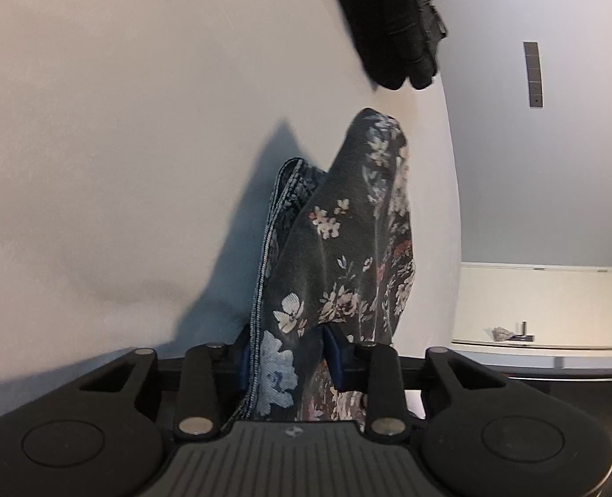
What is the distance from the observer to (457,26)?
1308mm

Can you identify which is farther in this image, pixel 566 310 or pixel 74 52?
pixel 566 310

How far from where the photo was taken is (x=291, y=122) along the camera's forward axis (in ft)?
0.501

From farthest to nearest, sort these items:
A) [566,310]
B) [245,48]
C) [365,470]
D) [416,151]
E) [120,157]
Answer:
[566,310], [416,151], [245,48], [120,157], [365,470]

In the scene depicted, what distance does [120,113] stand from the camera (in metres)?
0.076

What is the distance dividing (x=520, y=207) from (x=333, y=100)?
2.284 m

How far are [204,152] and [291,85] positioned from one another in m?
0.073

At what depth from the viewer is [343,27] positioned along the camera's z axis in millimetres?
205

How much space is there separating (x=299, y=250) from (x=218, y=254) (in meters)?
0.030

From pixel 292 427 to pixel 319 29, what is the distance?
211 mm

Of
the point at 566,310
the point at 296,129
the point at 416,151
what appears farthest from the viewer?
the point at 566,310

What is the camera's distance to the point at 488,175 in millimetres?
1870

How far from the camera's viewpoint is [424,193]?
481mm

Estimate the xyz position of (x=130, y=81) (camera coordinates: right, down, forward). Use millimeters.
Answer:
(-52, -50, 77)

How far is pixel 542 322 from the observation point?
1884 millimetres

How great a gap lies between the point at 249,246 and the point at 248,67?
77 mm

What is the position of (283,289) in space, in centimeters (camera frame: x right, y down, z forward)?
(-0.7, 1.3, 10.7)

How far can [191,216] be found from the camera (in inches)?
4.11

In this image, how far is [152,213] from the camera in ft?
0.297

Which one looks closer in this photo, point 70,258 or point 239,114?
point 70,258

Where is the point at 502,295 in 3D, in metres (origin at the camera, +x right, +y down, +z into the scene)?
(1.535, 0.366, 2.173)

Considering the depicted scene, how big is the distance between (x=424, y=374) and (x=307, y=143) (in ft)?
0.424

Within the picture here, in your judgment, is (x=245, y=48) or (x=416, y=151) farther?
(x=416, y=151)
